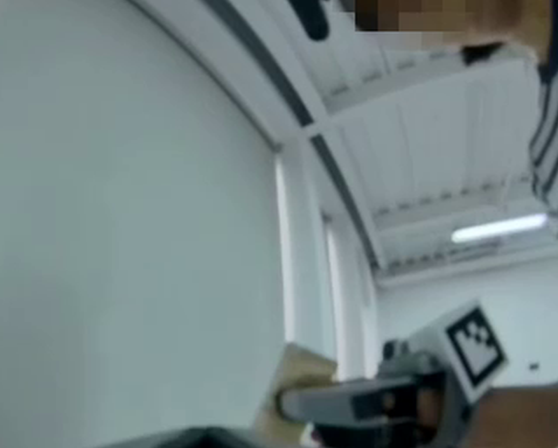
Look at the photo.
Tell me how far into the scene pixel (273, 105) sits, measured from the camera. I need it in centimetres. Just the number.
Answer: 160.3
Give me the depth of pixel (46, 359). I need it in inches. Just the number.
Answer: 10.8
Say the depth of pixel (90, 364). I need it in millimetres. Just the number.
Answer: 342
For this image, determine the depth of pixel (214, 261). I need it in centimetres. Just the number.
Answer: 81.5
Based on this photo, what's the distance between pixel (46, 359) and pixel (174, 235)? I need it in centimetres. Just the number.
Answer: 45.4
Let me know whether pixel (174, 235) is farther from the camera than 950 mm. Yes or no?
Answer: No.
